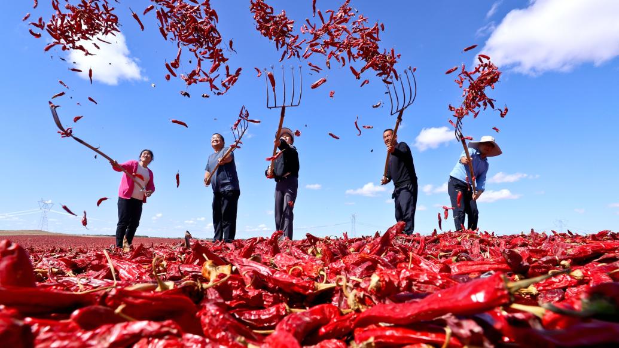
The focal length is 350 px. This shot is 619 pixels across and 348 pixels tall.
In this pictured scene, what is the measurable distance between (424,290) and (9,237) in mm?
18215

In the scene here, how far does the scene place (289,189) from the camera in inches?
328

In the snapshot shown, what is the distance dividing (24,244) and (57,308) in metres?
10.2

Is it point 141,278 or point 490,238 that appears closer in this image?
point 141,278

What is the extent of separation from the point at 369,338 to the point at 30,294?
4.09 feet

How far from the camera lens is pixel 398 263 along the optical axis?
85.4 inches

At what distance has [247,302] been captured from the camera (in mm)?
1697

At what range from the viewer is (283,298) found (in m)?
1.80

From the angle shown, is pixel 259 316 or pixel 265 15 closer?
pixel 259 316

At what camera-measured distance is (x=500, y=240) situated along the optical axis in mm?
4418

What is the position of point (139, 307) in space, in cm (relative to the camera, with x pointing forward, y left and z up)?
(133, 65, -52)

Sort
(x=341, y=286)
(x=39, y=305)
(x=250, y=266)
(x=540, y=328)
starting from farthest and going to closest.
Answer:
(x=250, y=266), (x=341, y=286), (x=39, y=305), (x=540, y=328)

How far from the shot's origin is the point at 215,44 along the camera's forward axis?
7.14m

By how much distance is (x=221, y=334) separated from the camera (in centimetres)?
130

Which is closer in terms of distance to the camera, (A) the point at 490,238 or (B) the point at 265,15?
(A) the point at 490,238

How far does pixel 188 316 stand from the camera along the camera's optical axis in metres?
1.43

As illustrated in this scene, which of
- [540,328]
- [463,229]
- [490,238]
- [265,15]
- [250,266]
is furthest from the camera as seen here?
[265,15]

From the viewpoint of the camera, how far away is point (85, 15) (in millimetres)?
6805

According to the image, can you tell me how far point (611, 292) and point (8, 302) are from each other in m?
2.07

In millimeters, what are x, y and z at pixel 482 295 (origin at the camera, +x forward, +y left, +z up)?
(1130, -565, -396)

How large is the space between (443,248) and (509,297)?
8.89ft

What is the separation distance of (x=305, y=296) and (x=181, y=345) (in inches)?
29.9

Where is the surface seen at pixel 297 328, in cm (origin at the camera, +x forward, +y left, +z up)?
(134, 5, -60)
